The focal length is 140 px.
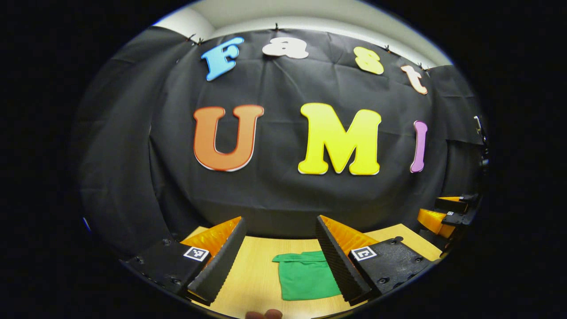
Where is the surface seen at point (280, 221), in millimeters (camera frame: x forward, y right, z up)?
(481, -6, -250)

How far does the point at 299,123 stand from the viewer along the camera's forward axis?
1.526 feet

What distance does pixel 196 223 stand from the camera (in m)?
0.506

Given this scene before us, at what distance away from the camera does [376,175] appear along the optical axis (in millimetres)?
468

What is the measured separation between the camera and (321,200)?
18.67 inches

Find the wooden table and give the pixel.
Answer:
(261,270)

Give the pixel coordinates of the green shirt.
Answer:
[306,274]

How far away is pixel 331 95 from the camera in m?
0.454

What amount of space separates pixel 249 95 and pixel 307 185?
0.428m

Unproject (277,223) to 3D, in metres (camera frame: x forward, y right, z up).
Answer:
(0.482, -0.018, -0.257)

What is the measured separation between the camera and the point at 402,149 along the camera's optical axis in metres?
0.450

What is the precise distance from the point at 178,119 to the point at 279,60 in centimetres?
52.5

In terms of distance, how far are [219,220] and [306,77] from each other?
0.728 m

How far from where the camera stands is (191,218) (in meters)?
0.500

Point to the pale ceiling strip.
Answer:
[310,13]

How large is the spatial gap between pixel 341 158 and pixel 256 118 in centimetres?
33.7

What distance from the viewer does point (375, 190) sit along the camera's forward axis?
0.470 metres
